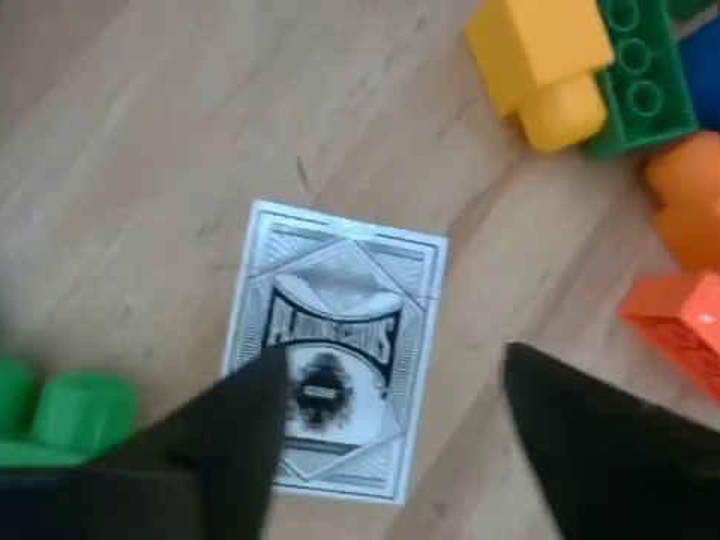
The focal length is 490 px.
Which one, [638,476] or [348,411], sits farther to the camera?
[348,411]

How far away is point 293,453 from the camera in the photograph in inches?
6.36

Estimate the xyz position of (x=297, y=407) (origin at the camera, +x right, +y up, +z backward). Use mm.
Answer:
(-20, -45, -158)

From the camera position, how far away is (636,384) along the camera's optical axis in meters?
0.20

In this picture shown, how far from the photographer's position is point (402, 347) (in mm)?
162

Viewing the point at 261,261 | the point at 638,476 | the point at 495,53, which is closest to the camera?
the point at 638,476

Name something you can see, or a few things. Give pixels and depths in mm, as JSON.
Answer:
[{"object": "green brick", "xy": [8, 408], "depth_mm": 140}, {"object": "card packet", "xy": [338, 344], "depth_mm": 158}, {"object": "yellow brick", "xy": [548, 62], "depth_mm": 161}]

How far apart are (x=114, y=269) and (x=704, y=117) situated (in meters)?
0.22

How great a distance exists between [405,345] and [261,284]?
5.2 centimetres

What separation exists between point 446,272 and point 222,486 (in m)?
0.13

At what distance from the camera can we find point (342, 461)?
0.17m

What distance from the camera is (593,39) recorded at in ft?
0.54

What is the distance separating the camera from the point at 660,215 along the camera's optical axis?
7.67 inches

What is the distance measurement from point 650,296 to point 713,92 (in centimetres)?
7.7

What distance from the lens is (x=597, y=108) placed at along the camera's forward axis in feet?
0.55

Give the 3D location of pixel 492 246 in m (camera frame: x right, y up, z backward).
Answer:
(0.051, 0.009, -0.187)

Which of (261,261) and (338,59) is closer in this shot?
(261,261)

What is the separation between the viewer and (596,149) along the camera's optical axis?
0.19 m
